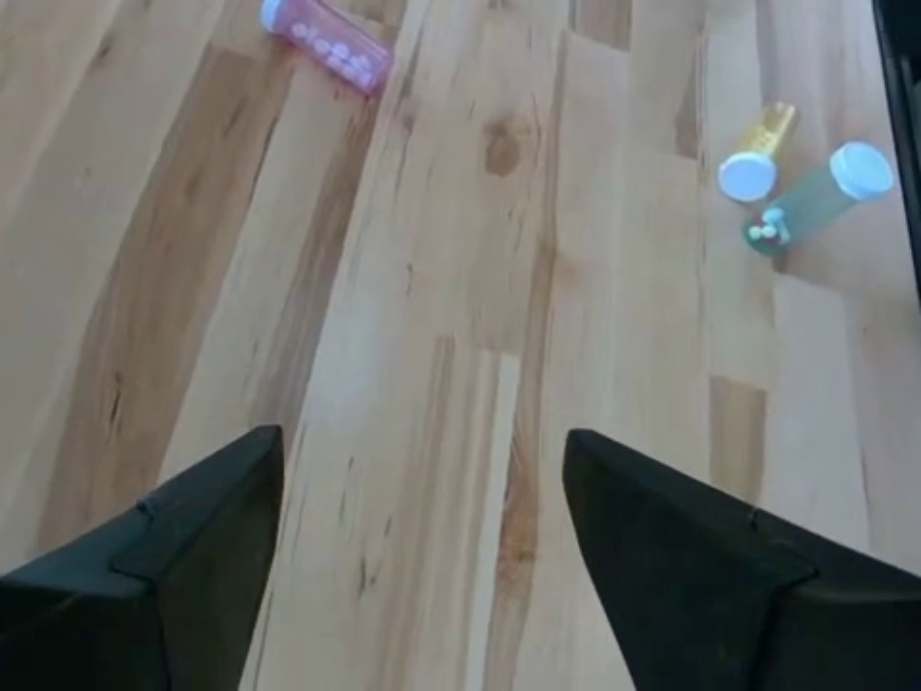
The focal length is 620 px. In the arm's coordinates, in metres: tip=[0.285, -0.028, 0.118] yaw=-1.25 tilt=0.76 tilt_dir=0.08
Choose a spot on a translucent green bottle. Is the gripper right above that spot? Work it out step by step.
Translucent green bottle: pixel (856, 179)
Where the gripper would land: (330, 537)
Error right in the picture ≈ 0.226 m
Error up in the picture ≈ 0.151 m
Picture right, in the arm's axes = (cos(yaw), sin(yaw)) = (cos(-1.25), sin(-1.25)) = (0.315, -0.949)
Picture up, in the arm's axes = (-sin(yaw), cos(yaw)) = (0.949, 0.315)
Move = error right × picture right + error up × picture up = 0.226 × (0.315, -0.949) + 0.151 × (0.949, 0.315) = (0.214, -0.167) m
Target = tip + move = (0.285, -0.028) + (0.214, -0.167) = (0.499, -0.195) m
Distance to move = √(0.214² + (-0.167)²) = 0.271 m
Lined up (within 0.02 m)? 0.271 ≥ 0.02, so no
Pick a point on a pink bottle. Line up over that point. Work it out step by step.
Pink bottle: pixel (357, 70)
Where the gripper would land: (330, 537)
Error right in the picture ≈ 0.006 m
Error up in the picture ≈ 0.217 m
Picture right, in the arm's axes = (cos(yaw), sin(yaw)) = (cos(-1.25), sin(-1.25)) = (0.315, -0.949)
Picture up, in the arm's axes = (-sin(yaw), cos(yaw)) = (0.949, 0.315)
Move = error right × picture right + error up × picture up = 0.006 × (0.315, -0.949) + 0.217 × (0.949, 0.315) = (0.208, 0.063) m
Target = tip + move = (0.285, -0.028) + (0.208, 0.063) = (0.493, 0.035) m
Distance to move = √(0.208² + 0.063²) = 0.217 m
Lined up to begin with (within 0.02 m)? 0.217 ≥ 0.02, so no
